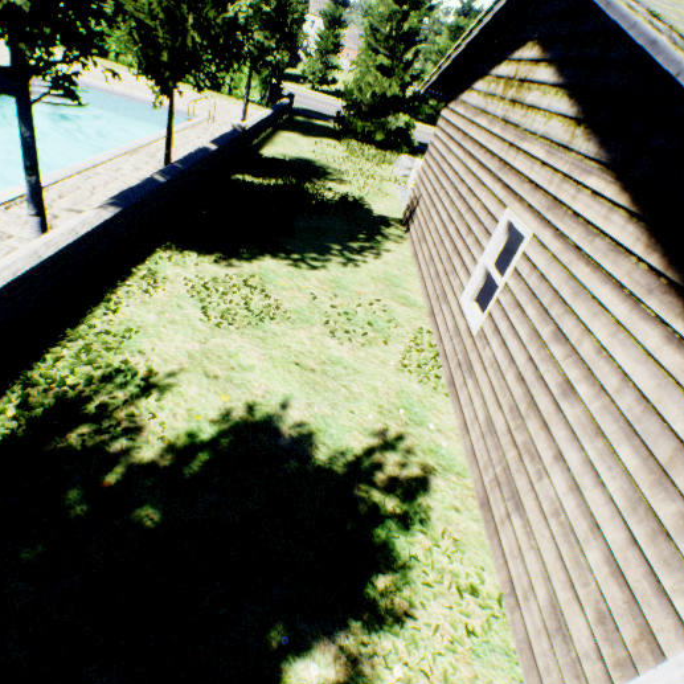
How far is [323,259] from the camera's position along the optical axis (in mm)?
9142

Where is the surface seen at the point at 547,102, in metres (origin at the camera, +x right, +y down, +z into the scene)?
(2.76, -3.25, 5.74)

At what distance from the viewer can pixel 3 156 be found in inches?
515

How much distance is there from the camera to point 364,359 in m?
6.65

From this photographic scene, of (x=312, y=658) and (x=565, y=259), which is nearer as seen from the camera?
(x=312, y=658)

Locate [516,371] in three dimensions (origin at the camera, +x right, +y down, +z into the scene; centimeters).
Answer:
(194, 31, 490)

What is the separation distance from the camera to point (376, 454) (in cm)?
517

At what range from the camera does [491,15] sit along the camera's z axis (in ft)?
24.4

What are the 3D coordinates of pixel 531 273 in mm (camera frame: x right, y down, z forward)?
(2212, -824, 5097)

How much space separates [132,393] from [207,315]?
192cm

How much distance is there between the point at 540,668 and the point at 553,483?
1394mm

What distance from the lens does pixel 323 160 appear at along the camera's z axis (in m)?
16.8

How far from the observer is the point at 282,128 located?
65.3ft

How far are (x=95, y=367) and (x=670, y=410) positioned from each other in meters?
5.40

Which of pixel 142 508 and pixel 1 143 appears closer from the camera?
pixel 142 508

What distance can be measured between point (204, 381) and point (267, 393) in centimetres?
81

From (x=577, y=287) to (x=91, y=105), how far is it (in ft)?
70.4

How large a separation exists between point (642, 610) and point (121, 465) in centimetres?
421

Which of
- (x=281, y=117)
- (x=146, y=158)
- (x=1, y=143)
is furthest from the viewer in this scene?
(x=281, y=117)

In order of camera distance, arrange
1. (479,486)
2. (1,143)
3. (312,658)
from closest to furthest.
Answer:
(312,658) < (479,486) < (1,143)

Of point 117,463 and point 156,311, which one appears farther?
point 156,311

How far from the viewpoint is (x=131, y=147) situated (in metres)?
11.4

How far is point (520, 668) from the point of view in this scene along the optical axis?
3791mm
